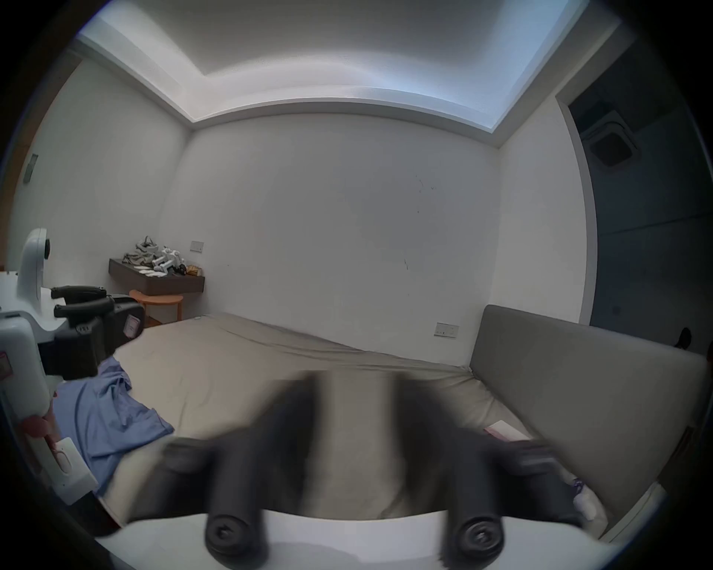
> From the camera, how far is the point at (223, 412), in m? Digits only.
0.510
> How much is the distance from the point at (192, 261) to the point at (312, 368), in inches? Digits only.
59.8
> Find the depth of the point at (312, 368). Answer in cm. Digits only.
101.2
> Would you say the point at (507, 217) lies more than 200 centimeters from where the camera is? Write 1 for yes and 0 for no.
0
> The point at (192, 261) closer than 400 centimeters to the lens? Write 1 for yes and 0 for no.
1
